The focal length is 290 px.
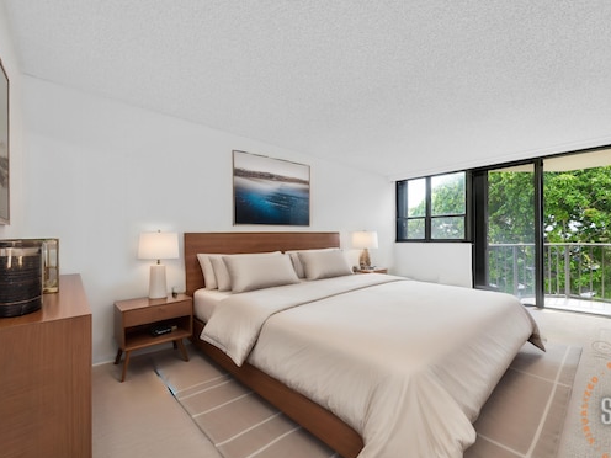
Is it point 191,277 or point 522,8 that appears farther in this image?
point 191,277

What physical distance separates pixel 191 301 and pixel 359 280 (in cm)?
176

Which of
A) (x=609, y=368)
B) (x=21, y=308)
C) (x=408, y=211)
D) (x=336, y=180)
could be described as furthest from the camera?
(x=408, y=211)

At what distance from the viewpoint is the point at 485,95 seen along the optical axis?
2.35 metres

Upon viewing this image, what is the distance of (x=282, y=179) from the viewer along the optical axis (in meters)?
3.95

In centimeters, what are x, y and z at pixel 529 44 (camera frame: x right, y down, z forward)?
(141, -116, 172)

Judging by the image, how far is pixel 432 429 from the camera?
110cm

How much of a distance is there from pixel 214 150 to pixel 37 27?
63.9 inches

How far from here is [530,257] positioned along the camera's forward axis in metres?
4.13

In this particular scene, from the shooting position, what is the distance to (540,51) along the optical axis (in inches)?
69.3

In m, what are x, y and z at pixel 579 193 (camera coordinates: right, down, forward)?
(4.48, -0.57, 4.33)

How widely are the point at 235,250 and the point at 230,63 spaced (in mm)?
1975

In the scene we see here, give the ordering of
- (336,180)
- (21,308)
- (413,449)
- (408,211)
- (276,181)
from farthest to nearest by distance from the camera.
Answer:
(408,211)
(336,180)
(276,181)
(21,308)
(413,449)

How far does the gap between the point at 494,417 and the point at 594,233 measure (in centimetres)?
423

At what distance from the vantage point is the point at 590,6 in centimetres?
141

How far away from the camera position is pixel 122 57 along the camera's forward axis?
214cm

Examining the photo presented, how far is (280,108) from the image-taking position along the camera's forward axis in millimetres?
2821

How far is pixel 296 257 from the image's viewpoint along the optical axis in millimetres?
3671

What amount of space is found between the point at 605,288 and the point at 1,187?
6.59 metres

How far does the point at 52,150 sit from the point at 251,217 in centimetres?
185

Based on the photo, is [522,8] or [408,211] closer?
[522,8]

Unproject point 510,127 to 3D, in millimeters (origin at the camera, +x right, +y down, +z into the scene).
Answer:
(2263, -1113, 2997)
